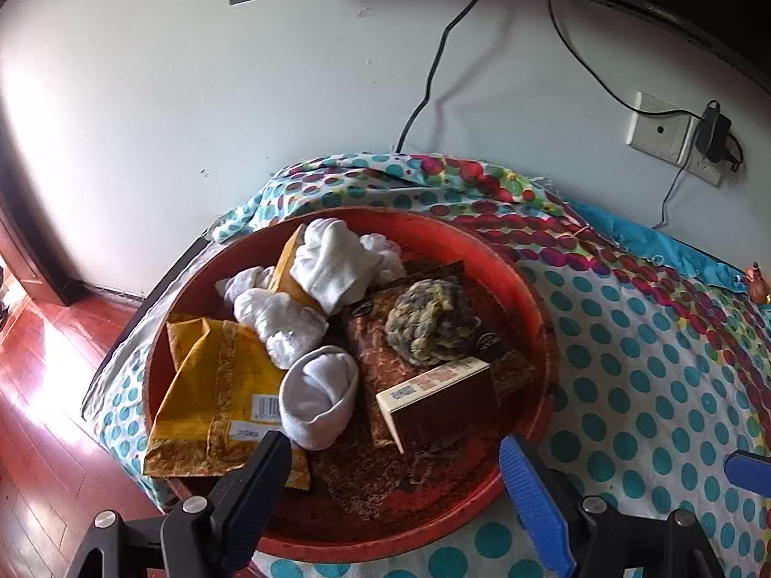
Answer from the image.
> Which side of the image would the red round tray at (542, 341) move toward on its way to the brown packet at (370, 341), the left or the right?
left
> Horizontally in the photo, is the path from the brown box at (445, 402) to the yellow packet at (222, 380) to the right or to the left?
left
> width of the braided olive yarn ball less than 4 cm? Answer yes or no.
no
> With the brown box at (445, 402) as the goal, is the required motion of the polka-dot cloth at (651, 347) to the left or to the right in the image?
left
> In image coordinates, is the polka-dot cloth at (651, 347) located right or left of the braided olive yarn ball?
right
